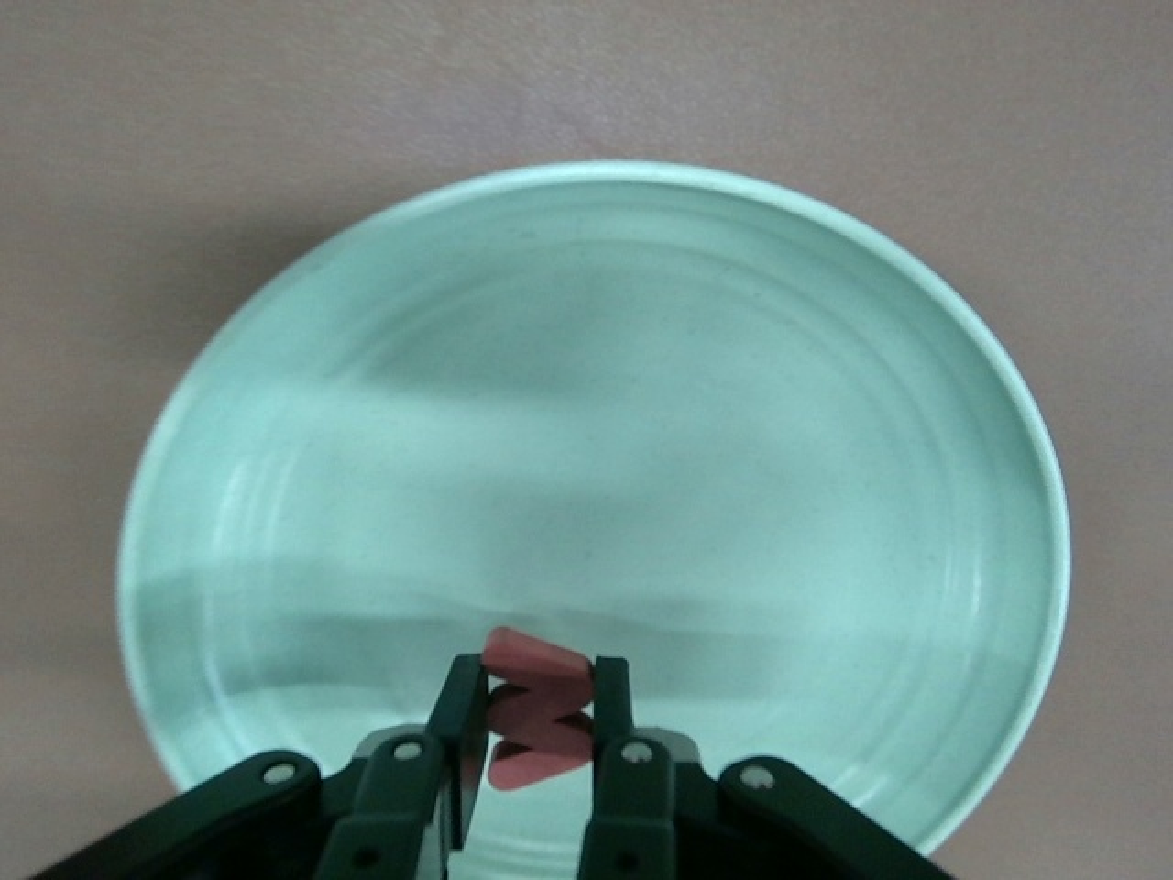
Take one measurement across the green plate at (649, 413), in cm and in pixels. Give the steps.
Actual size ≈ 18.3 cm
Edges: (146, 451), (1067, 530)
Apparent size = √((1067 − 146)² + (530 − 451)²) = 924 px
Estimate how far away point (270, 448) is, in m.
0.146
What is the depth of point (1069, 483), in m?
0.173
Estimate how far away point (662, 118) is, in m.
0.143
